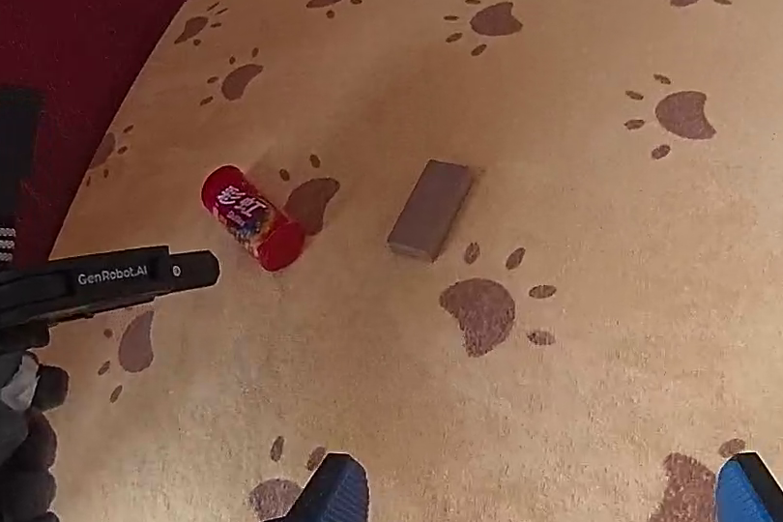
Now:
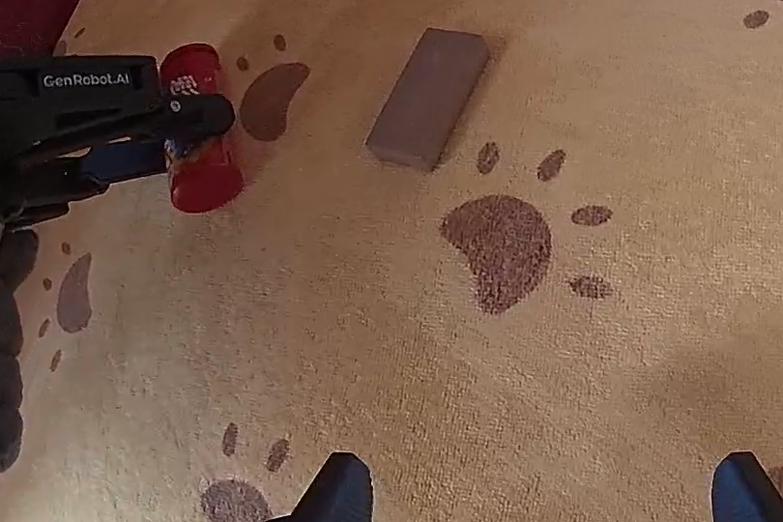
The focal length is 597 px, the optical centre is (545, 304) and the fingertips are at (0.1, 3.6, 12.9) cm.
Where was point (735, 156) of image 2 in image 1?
[641, 250]
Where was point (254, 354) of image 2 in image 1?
[298, 386]
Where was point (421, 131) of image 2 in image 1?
[425, 234]
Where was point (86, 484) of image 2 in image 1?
[141, 491]
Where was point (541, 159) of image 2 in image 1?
[508, 254]
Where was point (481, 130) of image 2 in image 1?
[467, 234]
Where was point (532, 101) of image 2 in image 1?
[502, 214]
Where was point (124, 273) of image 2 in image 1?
[186, 327]
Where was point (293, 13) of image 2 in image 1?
[324, 138]
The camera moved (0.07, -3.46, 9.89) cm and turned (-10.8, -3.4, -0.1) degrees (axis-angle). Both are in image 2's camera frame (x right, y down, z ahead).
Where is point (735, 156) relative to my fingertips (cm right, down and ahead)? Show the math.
Same point in image 1: (641, 250)
Lens distortion: too large to triangulate
Depth by eye: about 20.9 cm
Right of the camera: about 7.0 cm
Down from the camera: about -5.5 cm
Offset = (right, down, depth) - fingertips = (7.0, -5.5, 20.9) - (0.1, 3.6, 12.9) = (6.9, -9.1, 8.0) cm
Between the fingers? no
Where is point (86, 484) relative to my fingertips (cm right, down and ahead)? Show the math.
Same point in image 1: (141, 491)
Lens distortion: too large to triangulate
Depth by eye: about 22.4 cm
Right of the camera: about -23.1 cm
Down from the camera: about 9.1 cm
Offset = (right, down, depth) - fingertips = (-23.1, 9.1, 22.4) - (0.1, 3.6, 12.9) = (-23.2, 5.5, 9.5) cm
Between the fingers? no
